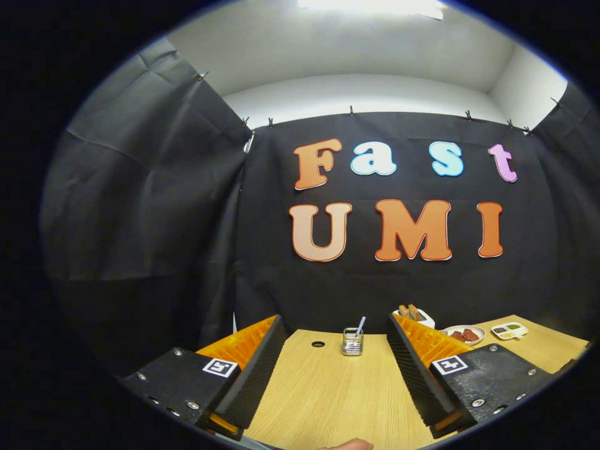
**How far from the camera would you say pixel (x=362, y=223) is?
[A] 1600 millimeters
[B] 3057 millimeters
[C] 438 millimeters
[D] 837 millimeters**
[D] 837 millimeters

**Determine whether pixel (x=244, y=214) or pixel (x=450, y=215) is closer to the camera.
[A] pixel (x=244, y=214)
[B] pixel (x=450, y=215)**
[B] pixel (x=450, y=215)

**Which of pixel (x=263, y=106) and pixel (x=388, y=139) is at the greater distance from the camera?
[A] pixel (x=388, y=139)
[B] pixel (x=263, y=106)**
[B] pixel (x=263, y=106)

**dist pixel (x=388, y=139) to pixel (x=362, y=223)?
[A] 1147 millimeters
[B] 550 millimeters
[C] 264 millimeters
[D] 2389 millimeters**
[B] 550 millimeters

